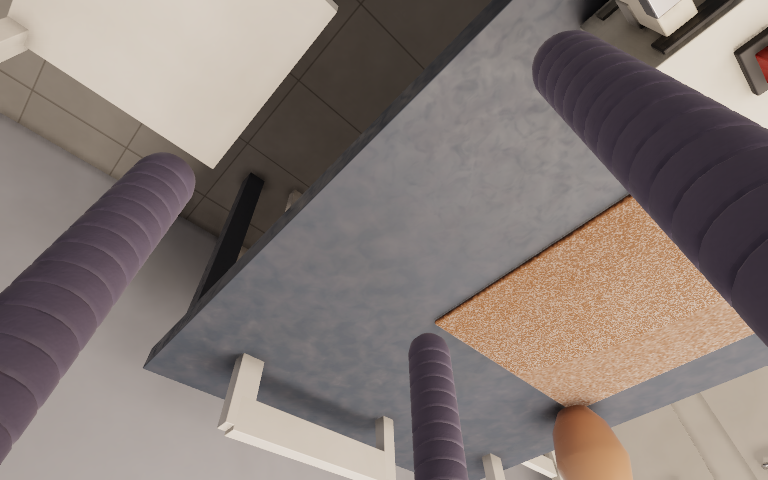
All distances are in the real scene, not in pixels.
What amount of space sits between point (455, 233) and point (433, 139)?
200mm

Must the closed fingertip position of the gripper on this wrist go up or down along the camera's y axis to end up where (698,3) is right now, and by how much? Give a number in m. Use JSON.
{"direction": "up", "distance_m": 0.226}

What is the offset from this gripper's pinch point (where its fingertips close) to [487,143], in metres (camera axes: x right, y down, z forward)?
(0.165, -0.144, 0.531)

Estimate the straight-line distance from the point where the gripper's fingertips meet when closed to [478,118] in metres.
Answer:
0.553

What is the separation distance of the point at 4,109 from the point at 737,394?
3.077m

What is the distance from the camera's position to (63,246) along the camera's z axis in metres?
0.086

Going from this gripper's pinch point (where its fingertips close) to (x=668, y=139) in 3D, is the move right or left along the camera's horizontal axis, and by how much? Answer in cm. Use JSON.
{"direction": "right", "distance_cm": 3.9}

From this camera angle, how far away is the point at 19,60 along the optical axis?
4.215ft

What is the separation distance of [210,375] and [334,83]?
36.91 inches

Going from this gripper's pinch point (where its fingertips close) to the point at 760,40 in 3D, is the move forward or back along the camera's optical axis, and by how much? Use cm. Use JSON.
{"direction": "forward", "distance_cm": 25.4}

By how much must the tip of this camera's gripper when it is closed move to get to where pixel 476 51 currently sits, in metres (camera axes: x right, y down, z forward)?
(0.128, -0.251, 0.441)

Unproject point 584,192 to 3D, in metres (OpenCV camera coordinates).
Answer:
(0.351, -0.083, 0.738)

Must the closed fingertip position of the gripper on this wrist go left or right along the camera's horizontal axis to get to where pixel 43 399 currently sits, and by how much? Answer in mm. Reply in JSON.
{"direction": "left", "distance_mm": 57}

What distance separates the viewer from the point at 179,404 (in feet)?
4.087

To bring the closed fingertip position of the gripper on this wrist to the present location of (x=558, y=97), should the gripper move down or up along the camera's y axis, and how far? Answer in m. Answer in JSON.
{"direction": "up", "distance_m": 0.021}

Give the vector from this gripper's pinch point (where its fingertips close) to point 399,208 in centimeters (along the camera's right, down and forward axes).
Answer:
(2.8, -4.6, 60.8)

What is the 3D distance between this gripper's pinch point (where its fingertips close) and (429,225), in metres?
0.640

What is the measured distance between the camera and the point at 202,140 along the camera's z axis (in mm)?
949

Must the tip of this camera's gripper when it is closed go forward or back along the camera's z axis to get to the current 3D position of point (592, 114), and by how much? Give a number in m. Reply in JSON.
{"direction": "back", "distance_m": 0.066}

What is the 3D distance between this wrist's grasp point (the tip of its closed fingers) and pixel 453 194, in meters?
0.608
